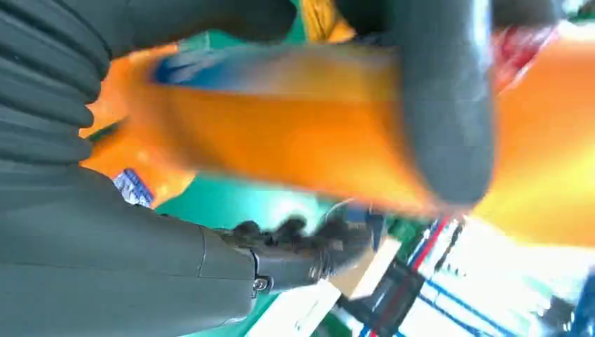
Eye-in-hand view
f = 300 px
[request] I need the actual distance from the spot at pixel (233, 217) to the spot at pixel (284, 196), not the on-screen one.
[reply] Straight line: 12.4 cm.
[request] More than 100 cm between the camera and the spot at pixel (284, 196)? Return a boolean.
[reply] false
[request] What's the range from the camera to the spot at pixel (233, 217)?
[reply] Looks like 49.2 cm.
